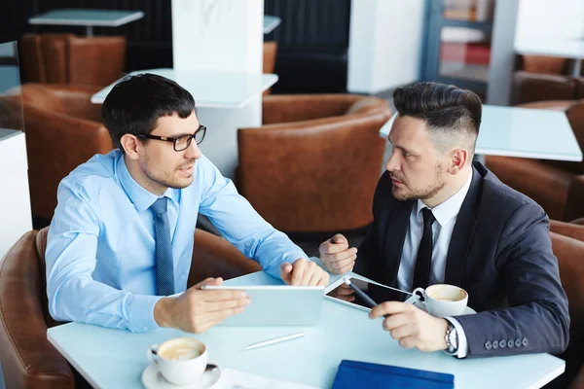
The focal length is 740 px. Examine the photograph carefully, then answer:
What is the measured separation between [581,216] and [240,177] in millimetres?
1726

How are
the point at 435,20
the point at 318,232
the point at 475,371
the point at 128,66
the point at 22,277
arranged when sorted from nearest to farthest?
the point at 475,371 → the point at 22,277 → the point at 318,232 → the point at 128,66 → the point at 435,20

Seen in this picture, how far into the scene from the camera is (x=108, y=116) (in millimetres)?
2234

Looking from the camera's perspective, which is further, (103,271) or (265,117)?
(265,117)

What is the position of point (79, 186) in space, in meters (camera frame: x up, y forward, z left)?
(0.02, 2.10, 0.61)

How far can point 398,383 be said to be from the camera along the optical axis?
1544 millimetres

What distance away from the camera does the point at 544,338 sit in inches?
68.4

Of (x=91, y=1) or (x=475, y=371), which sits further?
(x=91, y=1)

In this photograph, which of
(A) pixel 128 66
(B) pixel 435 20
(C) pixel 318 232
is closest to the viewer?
(C) pixel 318 232

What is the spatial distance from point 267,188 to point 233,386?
2.52 m

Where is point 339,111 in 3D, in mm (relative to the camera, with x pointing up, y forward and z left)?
(523, 4629, -297)

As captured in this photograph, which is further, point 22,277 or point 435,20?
point 435,20

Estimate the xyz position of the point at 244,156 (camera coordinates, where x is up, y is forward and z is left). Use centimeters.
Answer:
(20, 387, 25)

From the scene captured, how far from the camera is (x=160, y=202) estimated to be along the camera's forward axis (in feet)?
7.35

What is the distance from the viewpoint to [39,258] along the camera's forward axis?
7.45ft

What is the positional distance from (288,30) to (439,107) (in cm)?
637

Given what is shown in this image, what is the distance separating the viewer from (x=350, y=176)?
4133mm

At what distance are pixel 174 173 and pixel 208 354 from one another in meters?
0.67

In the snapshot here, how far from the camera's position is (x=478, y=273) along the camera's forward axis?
2059 millimetres

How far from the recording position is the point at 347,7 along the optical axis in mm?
8180

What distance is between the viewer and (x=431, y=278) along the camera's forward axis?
7.22ft

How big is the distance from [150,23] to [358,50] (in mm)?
2402

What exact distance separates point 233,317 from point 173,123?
668mm
